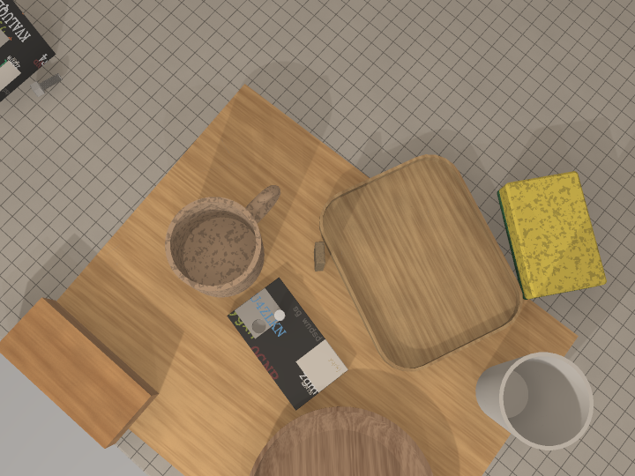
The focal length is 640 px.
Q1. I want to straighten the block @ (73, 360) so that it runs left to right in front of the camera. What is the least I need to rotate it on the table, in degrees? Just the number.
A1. 40

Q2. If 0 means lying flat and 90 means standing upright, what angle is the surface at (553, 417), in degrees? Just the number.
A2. 84

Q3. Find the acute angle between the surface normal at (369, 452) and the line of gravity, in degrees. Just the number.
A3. 0

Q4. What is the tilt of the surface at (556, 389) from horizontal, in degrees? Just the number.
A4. 84

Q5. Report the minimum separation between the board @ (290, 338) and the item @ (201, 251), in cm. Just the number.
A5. 1

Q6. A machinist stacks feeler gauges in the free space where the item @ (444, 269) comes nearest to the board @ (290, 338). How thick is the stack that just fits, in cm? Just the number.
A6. 3

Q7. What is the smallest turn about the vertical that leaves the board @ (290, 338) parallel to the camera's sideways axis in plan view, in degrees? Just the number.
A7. 53

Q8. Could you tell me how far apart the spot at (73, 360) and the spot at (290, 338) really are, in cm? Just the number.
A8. 18

